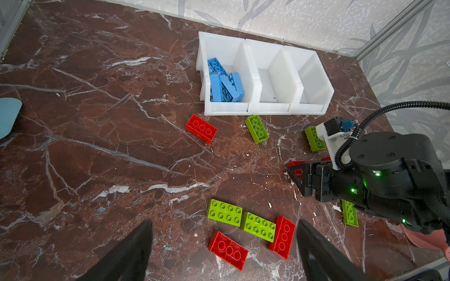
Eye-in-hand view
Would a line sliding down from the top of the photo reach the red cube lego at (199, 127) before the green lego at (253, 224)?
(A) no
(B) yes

B

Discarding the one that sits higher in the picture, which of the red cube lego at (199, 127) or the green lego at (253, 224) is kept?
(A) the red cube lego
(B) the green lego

B

